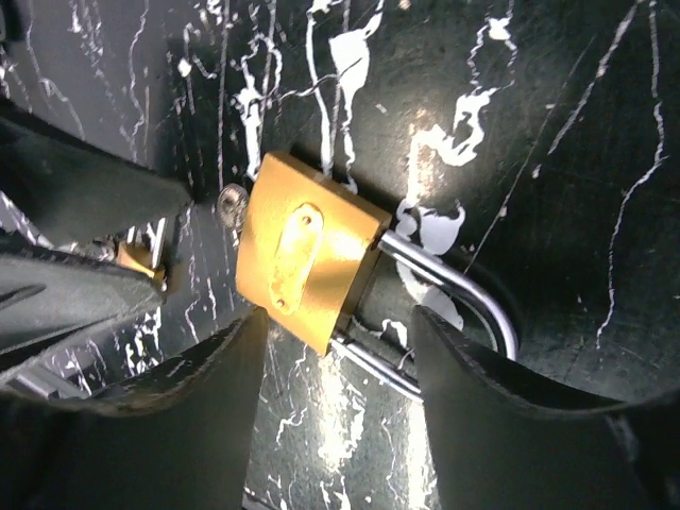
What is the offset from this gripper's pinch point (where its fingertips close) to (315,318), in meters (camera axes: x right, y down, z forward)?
(-0.009, 0.003, 0.009)

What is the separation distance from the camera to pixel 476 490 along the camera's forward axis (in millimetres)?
77

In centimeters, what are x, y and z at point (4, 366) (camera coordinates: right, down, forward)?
(-11.4, 3.6, 13.9)

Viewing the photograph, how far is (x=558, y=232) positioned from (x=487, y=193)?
0.023m

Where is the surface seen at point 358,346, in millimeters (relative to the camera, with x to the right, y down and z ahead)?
(6, 34, 162)

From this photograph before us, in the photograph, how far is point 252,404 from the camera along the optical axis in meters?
0.120

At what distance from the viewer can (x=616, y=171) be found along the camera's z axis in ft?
0.343

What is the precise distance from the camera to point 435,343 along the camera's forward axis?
4.40 inches

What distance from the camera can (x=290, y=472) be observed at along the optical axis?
0.238 m

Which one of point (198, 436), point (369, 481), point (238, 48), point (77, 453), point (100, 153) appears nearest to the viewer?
point (77, 453)

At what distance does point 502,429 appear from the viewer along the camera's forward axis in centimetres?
6.5

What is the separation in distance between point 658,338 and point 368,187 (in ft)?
0.316

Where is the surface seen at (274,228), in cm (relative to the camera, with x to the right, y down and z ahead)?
(-2.5, -1.1, 15.2)

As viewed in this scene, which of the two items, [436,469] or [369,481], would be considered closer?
[436,469]

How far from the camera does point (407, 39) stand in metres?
0.120

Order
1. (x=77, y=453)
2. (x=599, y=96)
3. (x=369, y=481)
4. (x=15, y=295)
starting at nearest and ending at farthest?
(x=77, y=453), (x=599, y=96), (x=15, y=295), (x=369, y=481)

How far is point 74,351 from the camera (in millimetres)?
355

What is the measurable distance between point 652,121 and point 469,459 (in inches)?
3.47

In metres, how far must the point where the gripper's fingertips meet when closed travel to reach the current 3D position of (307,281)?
0.017

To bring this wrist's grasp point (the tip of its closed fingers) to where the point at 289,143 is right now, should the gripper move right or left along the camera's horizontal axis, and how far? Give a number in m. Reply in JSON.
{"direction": "left", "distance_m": 0.019}

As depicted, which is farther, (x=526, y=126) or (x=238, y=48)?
(x=238, y=48)

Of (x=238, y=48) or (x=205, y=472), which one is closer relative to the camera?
(x=205, y=472)

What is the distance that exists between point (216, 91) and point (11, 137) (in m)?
0.084

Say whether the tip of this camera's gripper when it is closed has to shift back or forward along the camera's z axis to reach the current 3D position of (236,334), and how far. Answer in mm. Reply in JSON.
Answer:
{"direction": "back", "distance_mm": 32}

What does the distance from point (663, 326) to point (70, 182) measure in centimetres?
22.3

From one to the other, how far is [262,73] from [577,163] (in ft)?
0.358

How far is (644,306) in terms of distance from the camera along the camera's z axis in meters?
0.112
